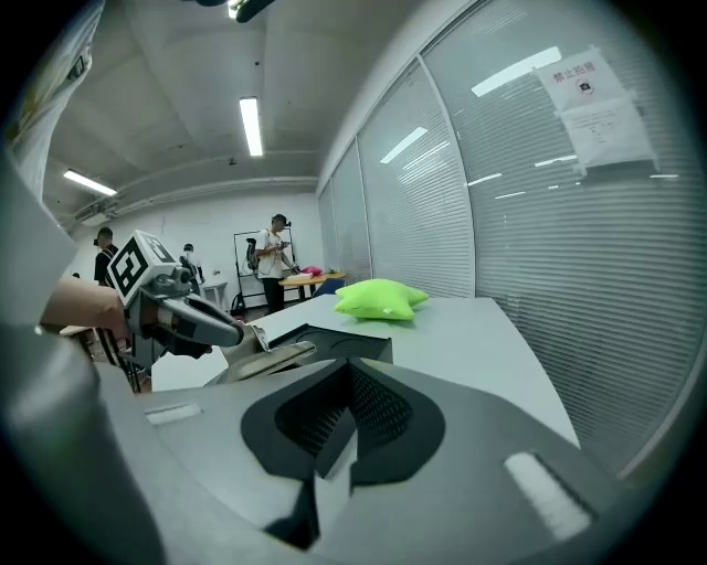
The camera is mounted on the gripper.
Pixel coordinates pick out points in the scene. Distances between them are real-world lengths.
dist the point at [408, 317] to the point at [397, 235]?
roughly 932 mm
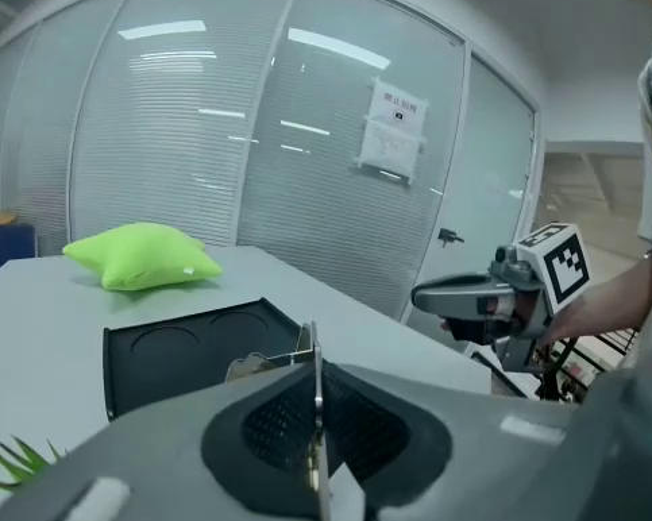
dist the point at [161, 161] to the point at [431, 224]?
roughly 1477 mm
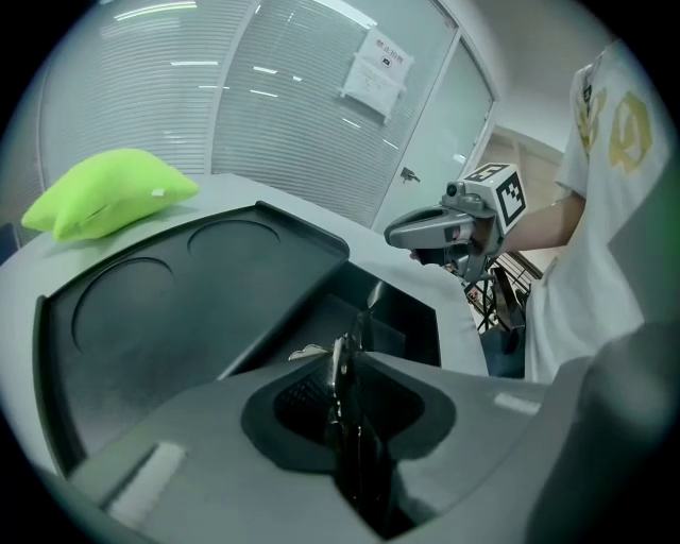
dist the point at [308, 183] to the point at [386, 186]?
roughly 564 mm
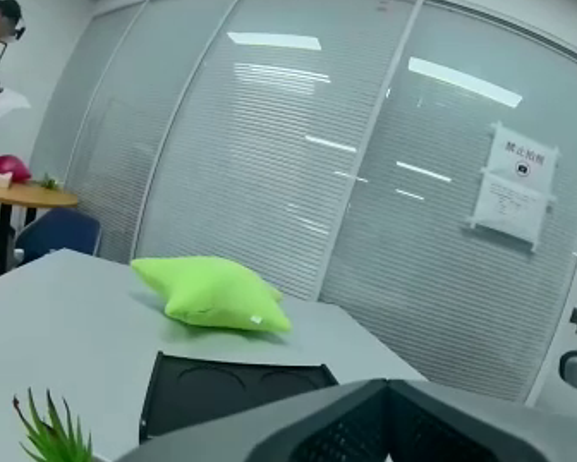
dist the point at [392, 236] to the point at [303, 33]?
roughly 1151 mm
